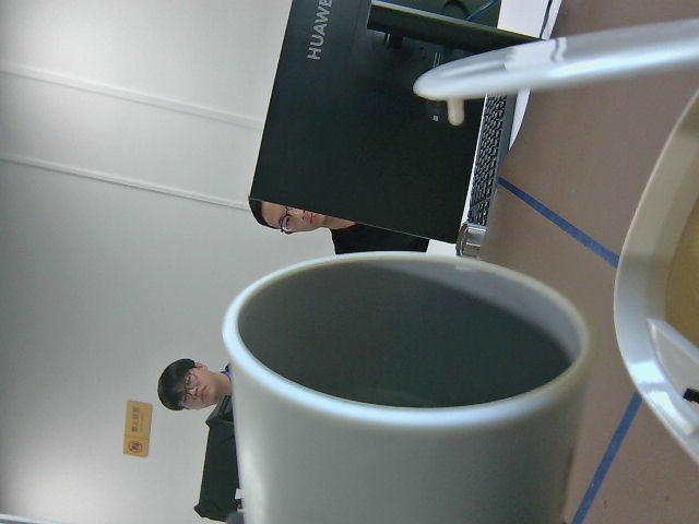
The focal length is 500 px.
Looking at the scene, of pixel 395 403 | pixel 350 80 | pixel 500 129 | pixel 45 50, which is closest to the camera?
pixel 395 403

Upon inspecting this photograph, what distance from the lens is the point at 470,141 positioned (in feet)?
2.537

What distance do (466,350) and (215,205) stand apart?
8.730 ft

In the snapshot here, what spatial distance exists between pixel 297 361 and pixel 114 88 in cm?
275.4

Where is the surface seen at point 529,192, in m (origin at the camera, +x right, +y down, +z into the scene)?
(0.219, -0.083, 0.621)

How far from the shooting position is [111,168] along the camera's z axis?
260.6 centimetres

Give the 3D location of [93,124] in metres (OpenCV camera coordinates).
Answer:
(-1.294, -0.680, 2.534)

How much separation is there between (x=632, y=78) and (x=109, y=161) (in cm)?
264.5

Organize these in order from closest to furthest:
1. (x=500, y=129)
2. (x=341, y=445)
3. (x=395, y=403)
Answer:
(x=341, y=445) → (x=395, y=403) → (x=500, y=129)

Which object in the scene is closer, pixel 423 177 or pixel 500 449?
pixel 500 449

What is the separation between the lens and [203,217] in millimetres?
2702

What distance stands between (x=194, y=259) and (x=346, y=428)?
282.6 cm

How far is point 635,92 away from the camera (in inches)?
17.41

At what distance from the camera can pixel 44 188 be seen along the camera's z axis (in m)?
2.637

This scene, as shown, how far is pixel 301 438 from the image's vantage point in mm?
92

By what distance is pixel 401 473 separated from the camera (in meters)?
0.086

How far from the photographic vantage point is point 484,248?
73.3cm

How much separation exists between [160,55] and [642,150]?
2502mm

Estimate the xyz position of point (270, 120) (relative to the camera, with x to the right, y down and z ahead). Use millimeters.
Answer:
(-117, -202, 731)

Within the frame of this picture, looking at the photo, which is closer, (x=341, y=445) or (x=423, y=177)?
(x=341, y=445)

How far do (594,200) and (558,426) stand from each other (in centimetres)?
39.1

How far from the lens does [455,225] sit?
0.769 meters

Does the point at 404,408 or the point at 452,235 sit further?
the point at 452,235
